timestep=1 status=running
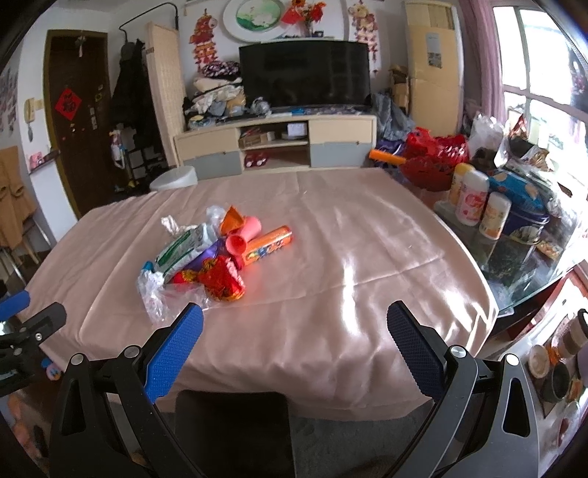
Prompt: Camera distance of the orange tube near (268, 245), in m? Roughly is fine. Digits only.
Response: 0.32

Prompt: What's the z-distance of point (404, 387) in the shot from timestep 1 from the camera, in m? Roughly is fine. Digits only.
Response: 0.23

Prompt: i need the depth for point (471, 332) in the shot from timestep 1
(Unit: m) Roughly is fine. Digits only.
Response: 0.19

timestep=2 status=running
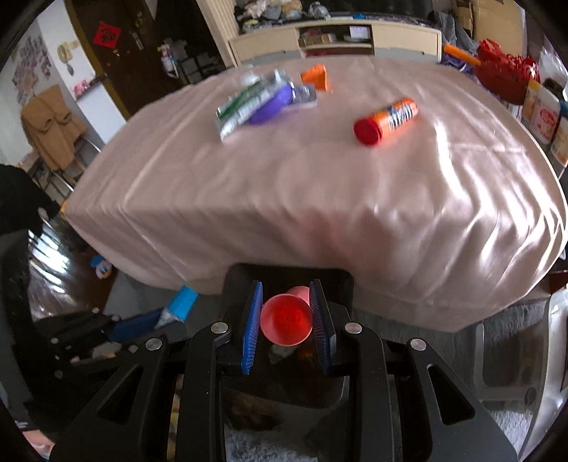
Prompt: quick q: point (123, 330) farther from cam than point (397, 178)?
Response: No.

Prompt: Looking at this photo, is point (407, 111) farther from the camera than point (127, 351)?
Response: Yes.

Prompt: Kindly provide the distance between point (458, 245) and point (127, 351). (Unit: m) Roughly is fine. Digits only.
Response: 0.27

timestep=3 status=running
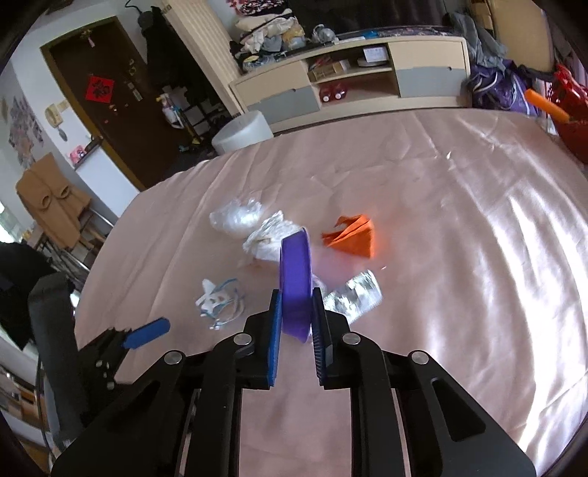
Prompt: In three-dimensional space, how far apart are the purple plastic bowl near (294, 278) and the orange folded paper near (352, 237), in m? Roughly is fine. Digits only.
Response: 0.07

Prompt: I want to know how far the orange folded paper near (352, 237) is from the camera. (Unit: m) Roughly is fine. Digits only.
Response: 0.17

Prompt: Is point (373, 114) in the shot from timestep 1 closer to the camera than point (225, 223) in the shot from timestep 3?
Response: No.

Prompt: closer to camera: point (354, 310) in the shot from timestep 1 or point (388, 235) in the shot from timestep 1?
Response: point (354, 310) in the shot from timestep 1

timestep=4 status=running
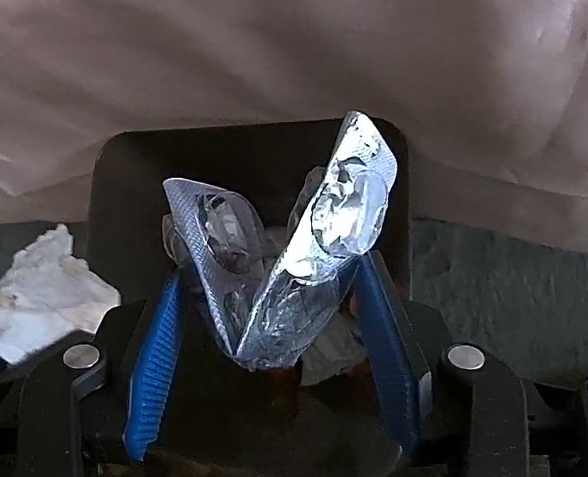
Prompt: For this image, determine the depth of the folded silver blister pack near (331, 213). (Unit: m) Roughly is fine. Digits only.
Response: 0.10

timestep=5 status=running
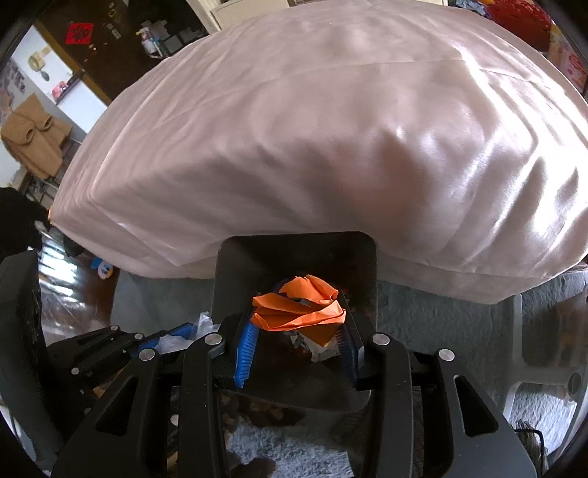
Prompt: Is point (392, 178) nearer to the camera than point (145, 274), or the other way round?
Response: point (392, 178)

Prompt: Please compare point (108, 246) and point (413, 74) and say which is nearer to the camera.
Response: point (413, 74)

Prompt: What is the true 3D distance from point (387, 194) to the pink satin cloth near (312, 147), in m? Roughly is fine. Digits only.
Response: 0.05

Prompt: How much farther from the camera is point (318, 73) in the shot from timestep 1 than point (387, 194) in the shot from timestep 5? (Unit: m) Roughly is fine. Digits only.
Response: 1.34

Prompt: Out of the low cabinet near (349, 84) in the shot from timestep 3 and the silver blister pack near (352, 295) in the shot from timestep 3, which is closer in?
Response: silver blister pack

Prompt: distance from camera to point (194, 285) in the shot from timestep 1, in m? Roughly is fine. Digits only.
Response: 0.25

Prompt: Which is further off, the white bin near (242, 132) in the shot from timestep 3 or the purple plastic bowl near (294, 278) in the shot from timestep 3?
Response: white bin

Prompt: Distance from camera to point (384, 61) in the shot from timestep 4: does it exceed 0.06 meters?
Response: Yes.

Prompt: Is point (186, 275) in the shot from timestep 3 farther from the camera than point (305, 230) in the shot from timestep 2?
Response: Yes.

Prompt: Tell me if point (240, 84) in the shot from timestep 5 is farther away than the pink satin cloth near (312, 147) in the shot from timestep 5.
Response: Yes.

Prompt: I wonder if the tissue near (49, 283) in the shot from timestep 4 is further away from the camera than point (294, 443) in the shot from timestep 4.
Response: No.

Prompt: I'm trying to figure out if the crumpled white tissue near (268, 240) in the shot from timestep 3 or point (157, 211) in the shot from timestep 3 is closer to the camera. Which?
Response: crumpled white tissue near (268, 240) in the shot from timestep 3

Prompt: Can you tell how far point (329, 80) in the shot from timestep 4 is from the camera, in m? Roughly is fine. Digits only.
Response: 0.18

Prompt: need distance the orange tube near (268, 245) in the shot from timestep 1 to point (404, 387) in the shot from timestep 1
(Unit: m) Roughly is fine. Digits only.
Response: 0.28

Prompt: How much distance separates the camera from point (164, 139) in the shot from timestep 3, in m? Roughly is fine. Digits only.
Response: 1.85

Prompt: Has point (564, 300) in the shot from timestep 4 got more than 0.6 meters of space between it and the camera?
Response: No.

